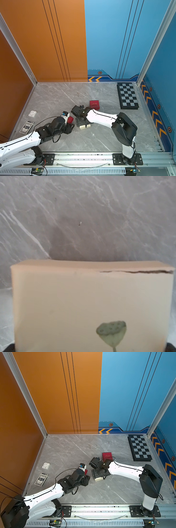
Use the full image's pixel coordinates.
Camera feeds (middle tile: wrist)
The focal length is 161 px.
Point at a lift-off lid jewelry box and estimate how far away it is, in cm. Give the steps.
Pixel: (89, 310)
Endpoints: (14, 333), (167, 333)
Span in pixels = 167 - 14 = 153 px
True span ≈ 8.4 cm
Depth = focal length * true span / span in pixels = 161 * 8.4 / 153 = 8.8 cm
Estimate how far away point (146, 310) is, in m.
0.086
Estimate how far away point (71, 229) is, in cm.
13.5
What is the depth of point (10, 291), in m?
0.143
